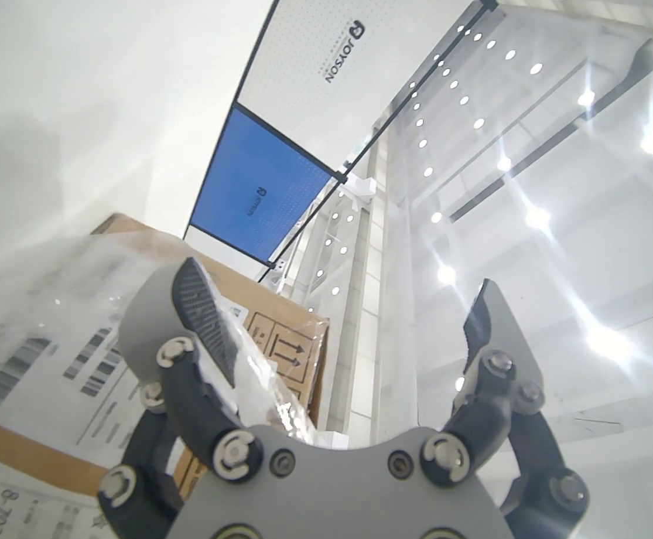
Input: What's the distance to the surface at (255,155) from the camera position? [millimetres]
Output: ~2385 mm
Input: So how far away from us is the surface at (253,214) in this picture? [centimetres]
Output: ~283 cm
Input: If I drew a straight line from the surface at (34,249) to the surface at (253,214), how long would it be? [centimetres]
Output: ~283 cm
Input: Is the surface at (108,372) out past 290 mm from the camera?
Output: no
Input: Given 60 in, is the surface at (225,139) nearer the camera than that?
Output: no
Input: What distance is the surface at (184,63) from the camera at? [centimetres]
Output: ~15 cm
